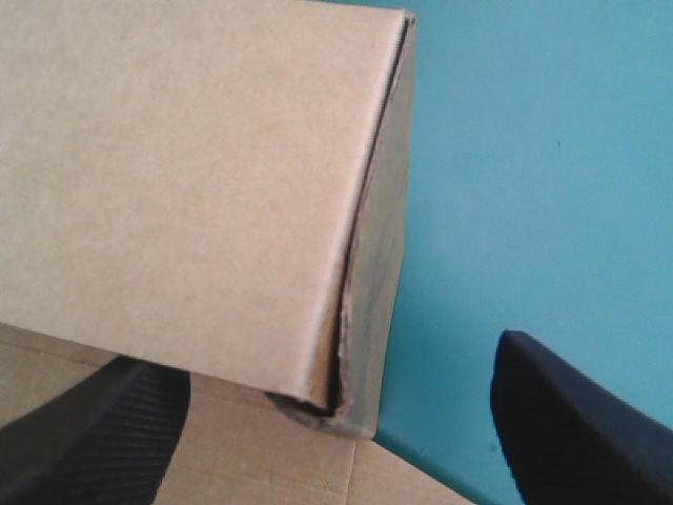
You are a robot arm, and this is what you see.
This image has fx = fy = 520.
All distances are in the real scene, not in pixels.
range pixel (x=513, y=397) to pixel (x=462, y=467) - 19.5 centimeters
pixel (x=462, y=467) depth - 27.9 centimeters
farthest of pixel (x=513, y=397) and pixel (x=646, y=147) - Pixel (x=646, y=147)
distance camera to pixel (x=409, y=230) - 30.1 centimeters
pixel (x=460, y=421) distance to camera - 28.2 centimeters
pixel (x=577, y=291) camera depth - 28.1 centimeters
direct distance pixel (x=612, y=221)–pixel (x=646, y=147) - 4.5 centimeters
